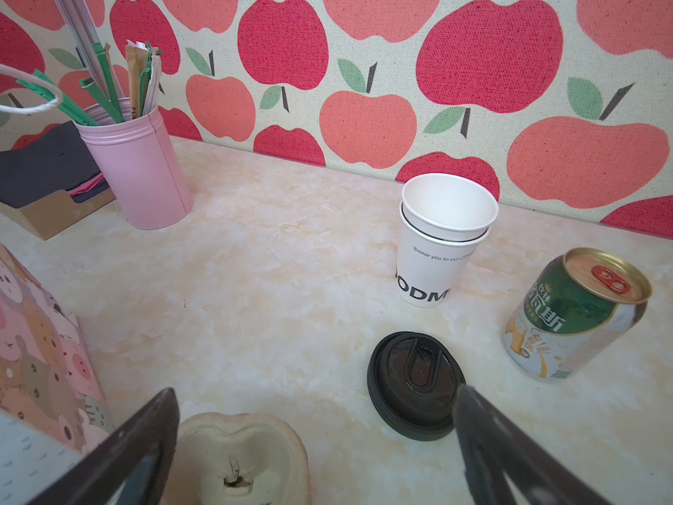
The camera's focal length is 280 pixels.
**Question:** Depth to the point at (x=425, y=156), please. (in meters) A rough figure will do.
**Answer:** 0.53

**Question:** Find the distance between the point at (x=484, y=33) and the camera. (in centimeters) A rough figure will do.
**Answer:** 40

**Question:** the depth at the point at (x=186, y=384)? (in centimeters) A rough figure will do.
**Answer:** 28

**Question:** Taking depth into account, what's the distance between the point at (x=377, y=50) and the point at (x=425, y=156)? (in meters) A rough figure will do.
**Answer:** 0.19

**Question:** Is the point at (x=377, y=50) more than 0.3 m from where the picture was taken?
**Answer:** Yes.

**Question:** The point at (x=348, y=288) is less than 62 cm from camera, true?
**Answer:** Yes.

